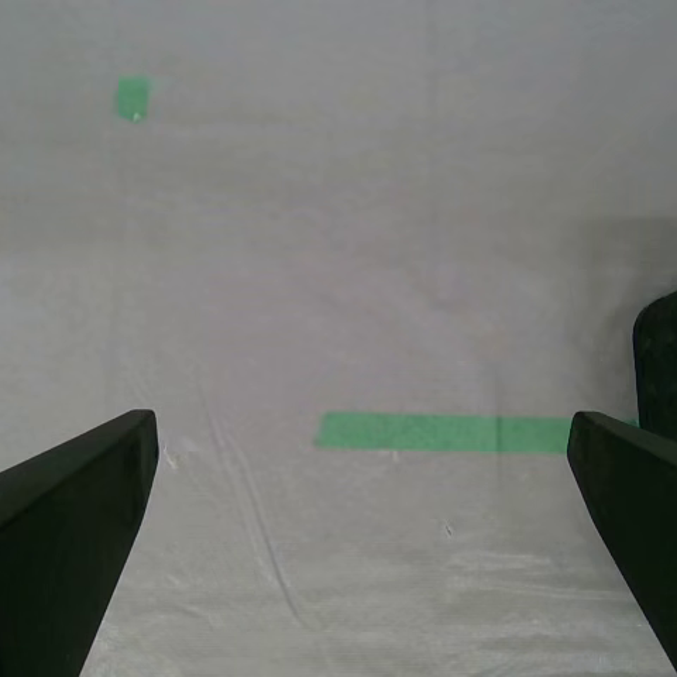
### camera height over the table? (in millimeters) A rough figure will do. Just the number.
292

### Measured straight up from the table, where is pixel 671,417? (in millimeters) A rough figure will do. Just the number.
27

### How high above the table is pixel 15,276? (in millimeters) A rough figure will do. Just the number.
0

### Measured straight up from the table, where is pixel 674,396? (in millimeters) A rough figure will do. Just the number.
32

